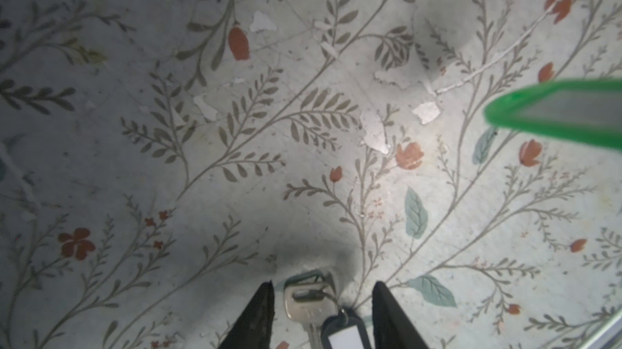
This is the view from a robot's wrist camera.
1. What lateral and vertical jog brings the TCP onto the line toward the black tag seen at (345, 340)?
right by 13 mm, then down by 36 mm
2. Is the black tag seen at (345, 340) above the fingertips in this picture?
no
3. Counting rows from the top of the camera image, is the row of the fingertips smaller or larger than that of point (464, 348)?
smaller
